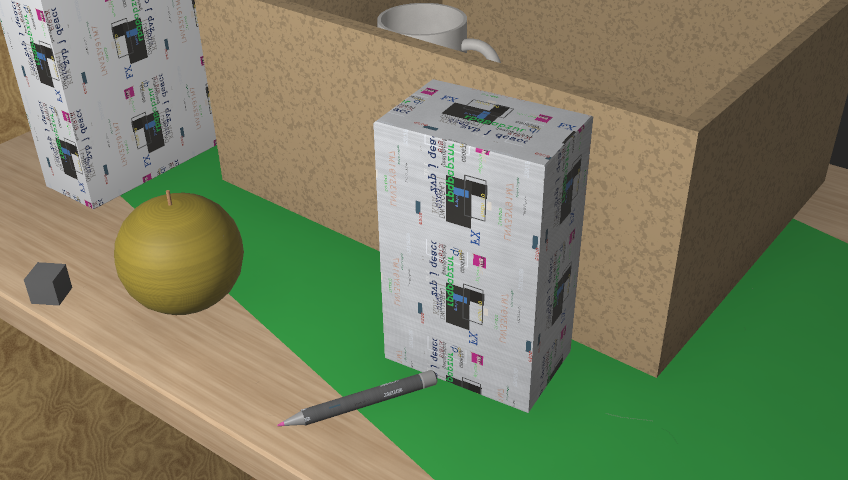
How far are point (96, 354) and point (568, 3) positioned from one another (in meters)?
0.500

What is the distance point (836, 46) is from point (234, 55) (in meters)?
0.431

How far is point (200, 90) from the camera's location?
79.7 centimetres

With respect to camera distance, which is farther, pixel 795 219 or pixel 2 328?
pixel 2 328

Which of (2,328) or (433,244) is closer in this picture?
(433,244)

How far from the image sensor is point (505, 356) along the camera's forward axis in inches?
21.14

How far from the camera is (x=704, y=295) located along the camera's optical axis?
59.7cm

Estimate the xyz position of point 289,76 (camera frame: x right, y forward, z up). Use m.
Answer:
(-0.096, 0.667, 0.117)

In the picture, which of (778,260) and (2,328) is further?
(2,328)

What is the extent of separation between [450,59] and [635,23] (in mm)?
297

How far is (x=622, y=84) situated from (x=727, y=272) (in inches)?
10.53

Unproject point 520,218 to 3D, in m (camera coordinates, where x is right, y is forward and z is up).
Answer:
(0.050, 0.481, 0.011)

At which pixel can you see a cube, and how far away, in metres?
(48, 283), 0.634 metres

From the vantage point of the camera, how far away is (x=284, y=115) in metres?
0.691

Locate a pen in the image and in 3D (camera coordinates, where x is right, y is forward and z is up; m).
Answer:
[362, 399], at (-0.036, 0.552, -0.094)

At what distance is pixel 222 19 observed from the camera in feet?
2.252

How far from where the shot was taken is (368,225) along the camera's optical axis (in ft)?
2.256

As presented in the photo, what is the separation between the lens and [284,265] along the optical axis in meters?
0.680

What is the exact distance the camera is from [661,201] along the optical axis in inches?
20.24
